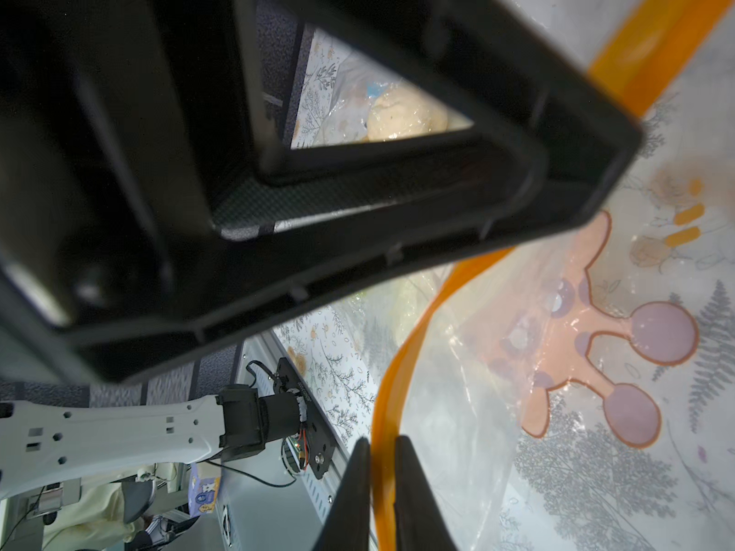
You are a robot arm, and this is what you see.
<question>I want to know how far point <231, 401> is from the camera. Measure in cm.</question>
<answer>about 43.4 centimeters</answer>
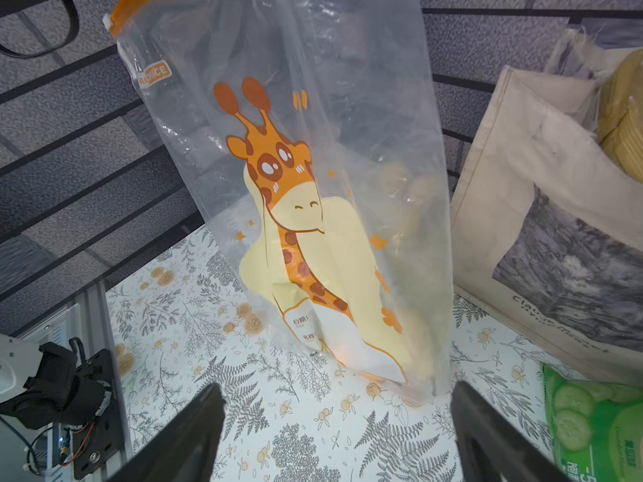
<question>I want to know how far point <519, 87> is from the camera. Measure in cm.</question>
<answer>about 24.8 centimeters</answer>
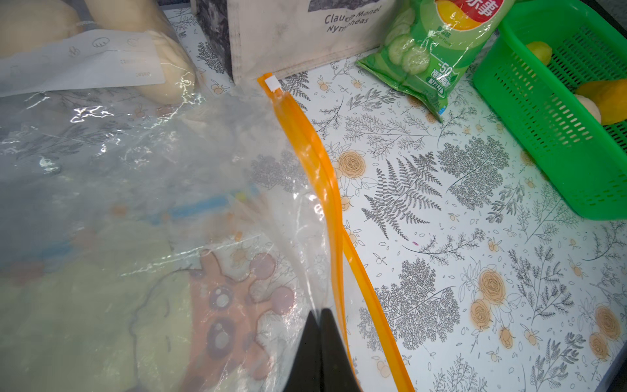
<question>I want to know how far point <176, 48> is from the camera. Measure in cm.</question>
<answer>about 24.8 centimeters</answer>
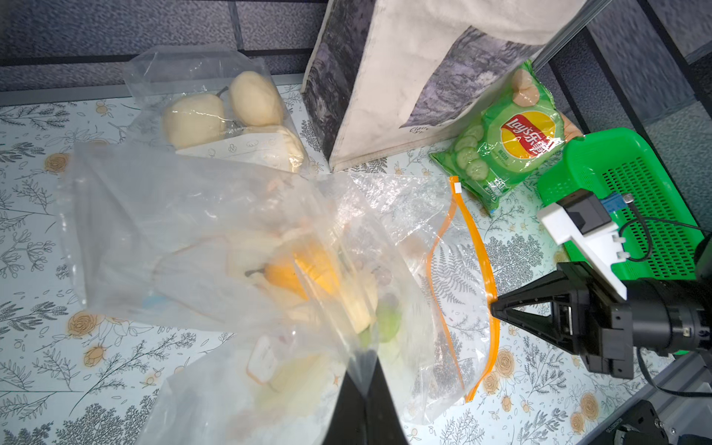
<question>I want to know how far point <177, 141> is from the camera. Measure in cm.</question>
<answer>about 33.0 centimeters</answer>
